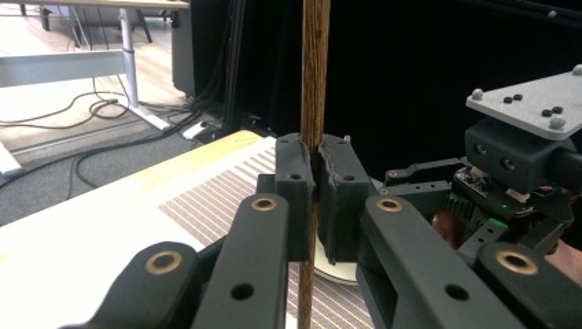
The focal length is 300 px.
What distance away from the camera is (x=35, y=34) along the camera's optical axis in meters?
2.864

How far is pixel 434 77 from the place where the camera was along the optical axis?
1117 mm

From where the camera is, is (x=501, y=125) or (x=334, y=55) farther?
(x=334, y=55)

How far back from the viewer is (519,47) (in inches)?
36.66

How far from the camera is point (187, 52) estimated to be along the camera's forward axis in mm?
1837

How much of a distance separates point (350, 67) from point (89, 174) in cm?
131.2

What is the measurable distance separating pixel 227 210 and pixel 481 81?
1.016 m

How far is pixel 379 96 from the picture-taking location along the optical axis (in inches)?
50.40

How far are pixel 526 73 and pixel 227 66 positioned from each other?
1.319 m

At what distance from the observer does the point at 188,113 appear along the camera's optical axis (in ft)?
6.943

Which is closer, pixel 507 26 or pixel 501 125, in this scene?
pixel 501 125

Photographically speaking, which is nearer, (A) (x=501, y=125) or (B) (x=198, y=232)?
(A) (x=501, y=125)

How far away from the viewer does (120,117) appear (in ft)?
6.205

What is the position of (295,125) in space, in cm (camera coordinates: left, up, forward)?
(-3.0, 22.0, 168.4)

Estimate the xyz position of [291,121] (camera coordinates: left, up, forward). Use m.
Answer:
(-0.007, 0.244, 1.691)

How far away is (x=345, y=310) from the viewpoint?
35.7cm

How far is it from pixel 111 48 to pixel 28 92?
119.8 cm
